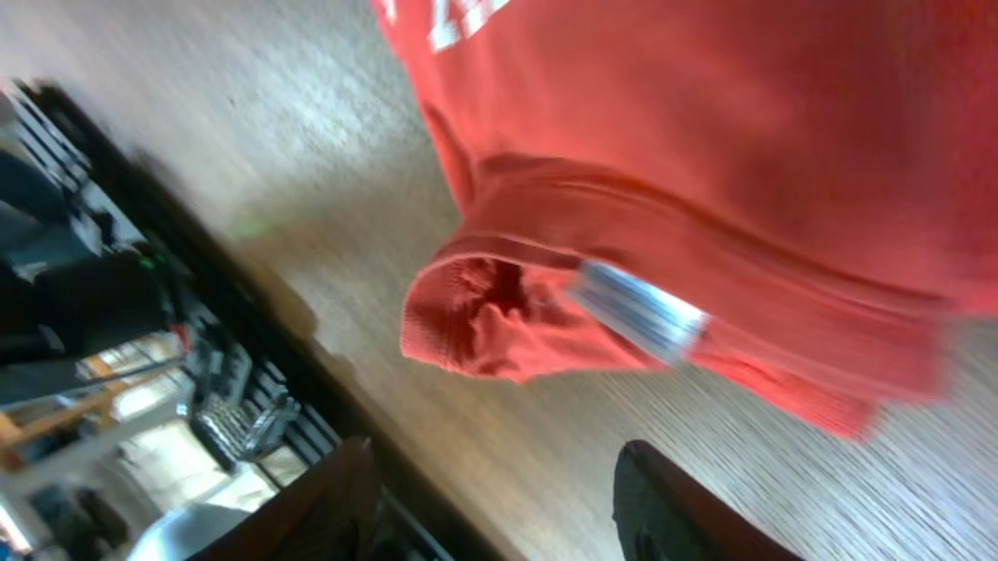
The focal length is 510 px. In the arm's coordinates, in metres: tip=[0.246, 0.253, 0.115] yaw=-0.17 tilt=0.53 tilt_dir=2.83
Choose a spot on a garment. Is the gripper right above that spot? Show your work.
Garment: pixel (729, 147)
Spot straight below the gripper: (610, 326)
Offset right in the image ~ 0.024 m
Offset up in the image ~ 0.053 m
Image right, in the arm's axes = (cos(yaw), sin(yaw)) = (cos(-0.17), sin(-0.17)) = (0.986, -0.169)
Image up, in the arm's axes = (-sin(yaw), cos(yaw)) = (0.169, 0.986)
Move = offset right * image right + offset up * image up = 0.024 * (0.986, -0.169) + 0.053 * (0.169, 0.986) = (0.033, 0.048) m
Goal = tip + move = (0.246, 0.253) + (0.033, 0.048) = (0.279, 0.301) m
Length of the move = sqrt(0.033**2 + 0.048**2) = 0.058 m
Lined up (within 0.02 m)? 0.058 >= 0.02, so no
